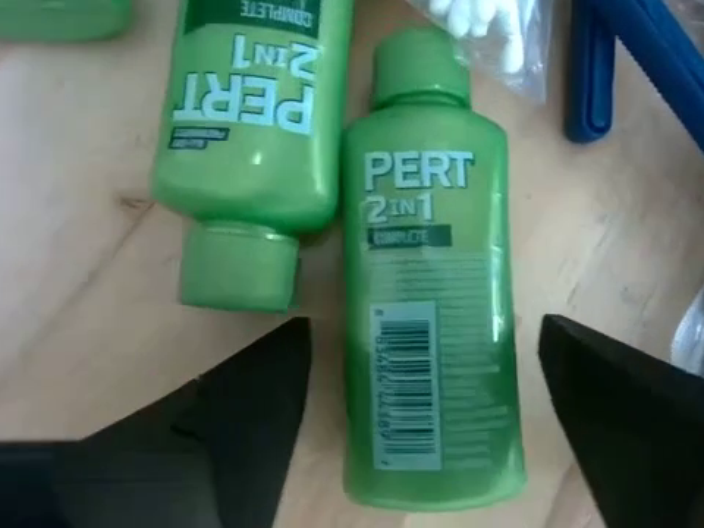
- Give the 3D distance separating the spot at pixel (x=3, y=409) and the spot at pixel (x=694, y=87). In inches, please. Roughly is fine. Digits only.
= 7
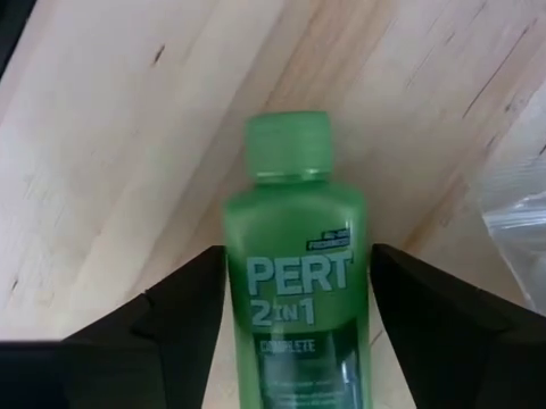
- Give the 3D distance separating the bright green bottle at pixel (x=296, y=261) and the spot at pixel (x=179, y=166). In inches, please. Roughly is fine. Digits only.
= 2
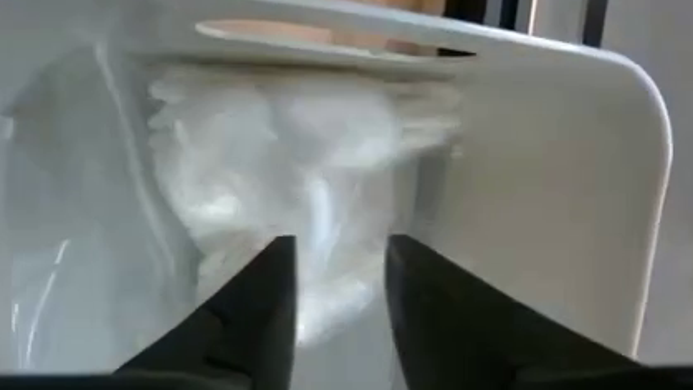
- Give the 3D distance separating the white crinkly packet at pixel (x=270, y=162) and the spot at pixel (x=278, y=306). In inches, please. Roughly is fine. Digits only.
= 2
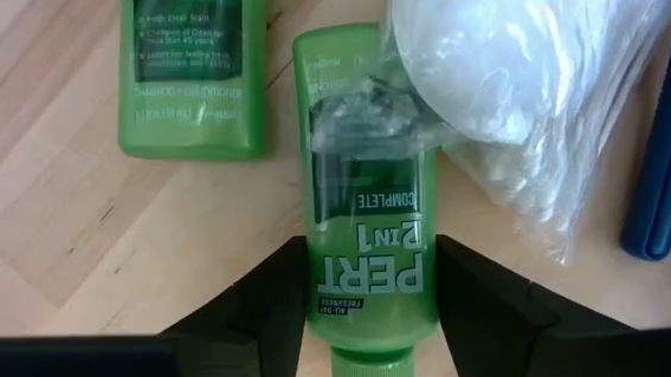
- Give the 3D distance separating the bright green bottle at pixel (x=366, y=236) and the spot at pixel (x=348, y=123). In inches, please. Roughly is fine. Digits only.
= 1
